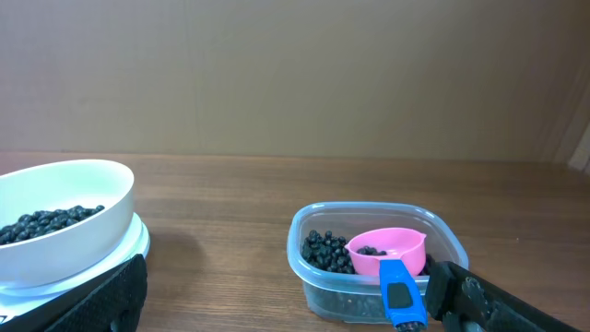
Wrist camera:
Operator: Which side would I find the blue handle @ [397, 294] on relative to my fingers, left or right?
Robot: right
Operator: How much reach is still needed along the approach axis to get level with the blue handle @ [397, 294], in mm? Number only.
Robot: 76
